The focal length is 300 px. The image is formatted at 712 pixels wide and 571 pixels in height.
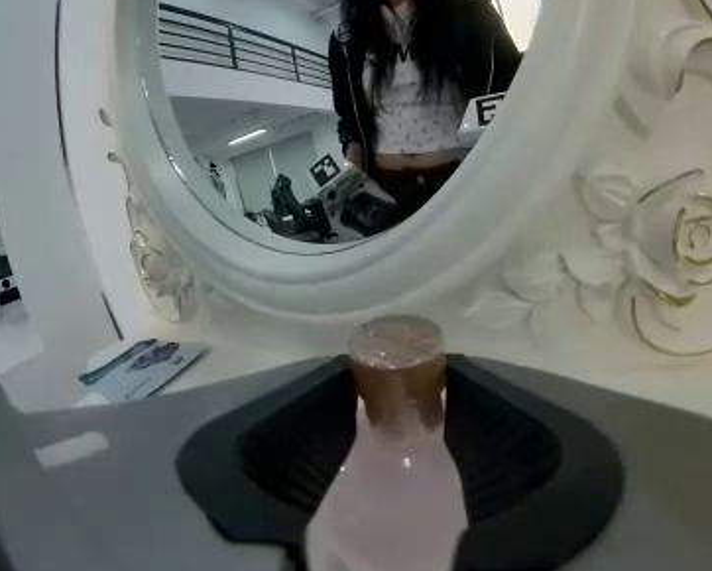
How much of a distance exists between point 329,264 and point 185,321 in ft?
0.869

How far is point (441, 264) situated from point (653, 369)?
14.8 cm

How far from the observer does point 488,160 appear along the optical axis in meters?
0.123

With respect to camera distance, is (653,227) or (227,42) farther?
(227,42)

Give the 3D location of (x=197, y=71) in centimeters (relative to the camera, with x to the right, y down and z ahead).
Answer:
(-251.2, -299.2, 350.9)

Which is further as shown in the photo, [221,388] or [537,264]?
[537,264]

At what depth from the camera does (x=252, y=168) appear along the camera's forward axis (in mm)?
5102

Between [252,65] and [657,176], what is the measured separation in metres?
5.585

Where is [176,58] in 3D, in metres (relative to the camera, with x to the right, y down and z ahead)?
(-2.748, -3.029, 3.206)

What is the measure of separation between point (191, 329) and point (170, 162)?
0.663ft

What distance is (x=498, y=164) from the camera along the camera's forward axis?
12.0cm

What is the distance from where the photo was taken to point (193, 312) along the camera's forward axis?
1.169 feet

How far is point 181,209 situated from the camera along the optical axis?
0.932 feet

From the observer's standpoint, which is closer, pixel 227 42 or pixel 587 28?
pixel 587 28

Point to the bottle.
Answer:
(392, 507)

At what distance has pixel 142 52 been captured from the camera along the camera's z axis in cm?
26.5

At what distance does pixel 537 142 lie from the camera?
0.107 metres

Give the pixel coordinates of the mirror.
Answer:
(343, 2)

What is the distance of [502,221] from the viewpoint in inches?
5.15
